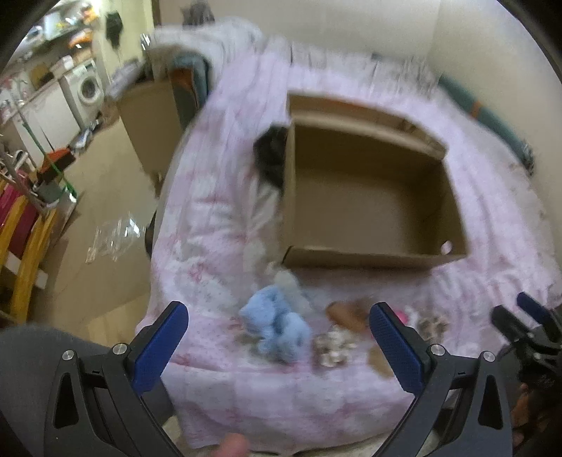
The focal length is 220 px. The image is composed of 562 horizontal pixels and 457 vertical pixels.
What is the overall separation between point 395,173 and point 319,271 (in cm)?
24.2

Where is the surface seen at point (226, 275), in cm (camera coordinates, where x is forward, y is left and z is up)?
(28.4, 7.1, -4.9)

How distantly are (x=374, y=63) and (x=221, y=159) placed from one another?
4.477ft

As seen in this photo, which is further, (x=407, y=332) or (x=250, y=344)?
(x=250, y=344)

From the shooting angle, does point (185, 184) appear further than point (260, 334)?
Yes

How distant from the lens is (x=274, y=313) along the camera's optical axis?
0.229 m

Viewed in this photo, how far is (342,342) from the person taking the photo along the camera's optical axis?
0.241m

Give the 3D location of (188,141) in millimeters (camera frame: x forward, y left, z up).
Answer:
(413, 198, 216)

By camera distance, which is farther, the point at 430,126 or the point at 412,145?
the point at 430,126

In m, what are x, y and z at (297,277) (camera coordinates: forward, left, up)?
(0.291, -0.026, -0.052)

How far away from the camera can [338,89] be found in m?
0.613

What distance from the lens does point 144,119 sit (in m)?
0.648

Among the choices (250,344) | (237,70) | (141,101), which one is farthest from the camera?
(141,101)

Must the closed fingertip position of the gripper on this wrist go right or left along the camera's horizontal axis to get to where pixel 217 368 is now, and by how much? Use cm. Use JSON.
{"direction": "left", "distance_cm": 7.0}

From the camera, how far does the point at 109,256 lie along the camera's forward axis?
0.799m

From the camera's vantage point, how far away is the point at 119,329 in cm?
52.9

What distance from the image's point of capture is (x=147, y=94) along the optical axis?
1.779 ft

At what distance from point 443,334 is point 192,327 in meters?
0.367

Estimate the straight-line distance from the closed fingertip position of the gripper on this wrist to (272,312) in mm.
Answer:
107

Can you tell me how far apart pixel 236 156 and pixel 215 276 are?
242 millimetres

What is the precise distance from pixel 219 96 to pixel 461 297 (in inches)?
26.73

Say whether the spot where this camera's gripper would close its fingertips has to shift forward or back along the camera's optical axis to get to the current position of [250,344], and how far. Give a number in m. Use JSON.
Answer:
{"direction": "forward", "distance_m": 0.109}

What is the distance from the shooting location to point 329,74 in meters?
0.686

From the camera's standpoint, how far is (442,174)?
0.957 ft

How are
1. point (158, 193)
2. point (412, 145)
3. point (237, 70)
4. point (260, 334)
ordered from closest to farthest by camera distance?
1. point (260, 334)
2. point (412, 145)
3. point (237, 70)
4. point (158, 193)

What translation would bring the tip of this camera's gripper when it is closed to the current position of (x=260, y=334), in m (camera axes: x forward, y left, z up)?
(0.086, 0.020, -0.067)

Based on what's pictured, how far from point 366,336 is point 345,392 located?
8.3 cm
